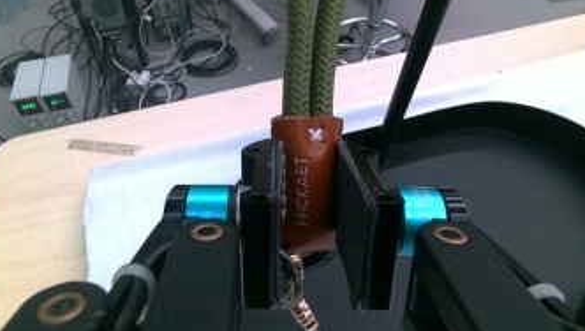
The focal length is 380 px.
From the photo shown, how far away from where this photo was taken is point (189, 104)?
37.5 cm

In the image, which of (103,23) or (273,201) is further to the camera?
(103,23)

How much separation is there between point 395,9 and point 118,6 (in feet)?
4.02

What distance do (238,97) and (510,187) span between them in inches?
9.79

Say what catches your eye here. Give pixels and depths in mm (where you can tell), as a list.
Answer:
- black oval tray (515, 175): 303 mm
- small metal clasp (302, 305)

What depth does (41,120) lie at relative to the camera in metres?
1.22

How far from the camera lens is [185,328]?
4.7 centimetres

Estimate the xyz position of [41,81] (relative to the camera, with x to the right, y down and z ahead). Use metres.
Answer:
(-0.827, -0.275, 1.197)

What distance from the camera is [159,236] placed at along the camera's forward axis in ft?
0.24

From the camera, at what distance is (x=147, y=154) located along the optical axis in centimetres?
33.0

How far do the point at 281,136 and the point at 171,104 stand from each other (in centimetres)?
30.7

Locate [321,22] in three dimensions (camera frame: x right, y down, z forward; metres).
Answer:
(0.007, -0.035, 0.091)

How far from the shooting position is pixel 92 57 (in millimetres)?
1445

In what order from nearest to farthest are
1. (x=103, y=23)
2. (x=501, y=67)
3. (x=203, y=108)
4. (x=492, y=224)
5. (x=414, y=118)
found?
(x=492, y=224) → (x=414, y=118) → (x=203, y=108) → (x=501, y=67) → (x=103, y=23)

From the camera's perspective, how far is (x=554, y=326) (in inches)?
1.97

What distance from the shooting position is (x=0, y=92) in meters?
1.47

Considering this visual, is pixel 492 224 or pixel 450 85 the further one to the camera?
pixel 450 85

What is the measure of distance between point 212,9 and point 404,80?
5.748ft
